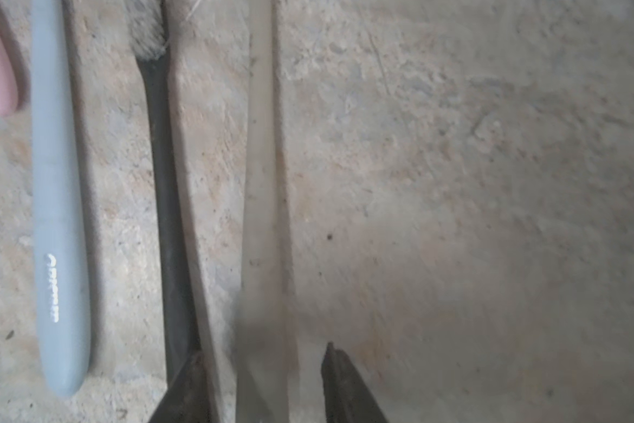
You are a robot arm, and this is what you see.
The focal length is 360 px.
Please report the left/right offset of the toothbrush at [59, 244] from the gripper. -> Left by 64 millimetres.
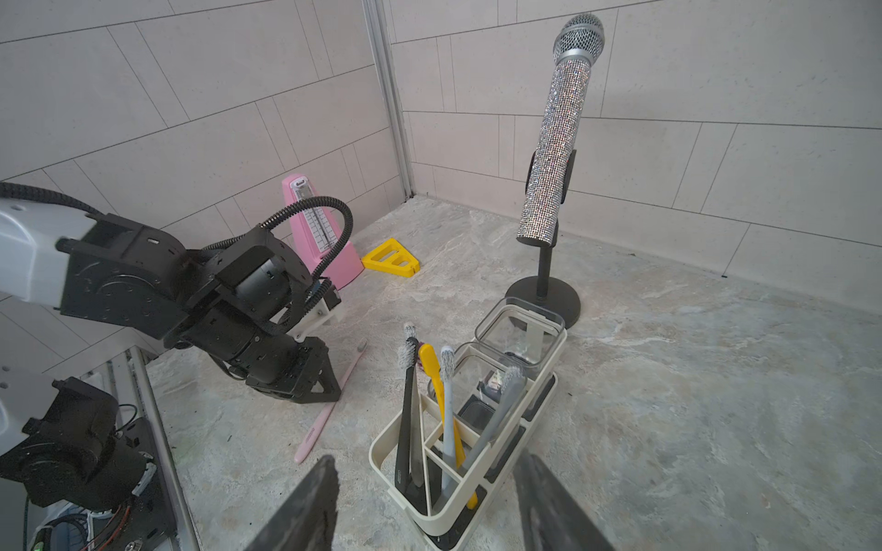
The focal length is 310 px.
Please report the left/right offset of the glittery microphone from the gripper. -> Right by 156 millimetres.
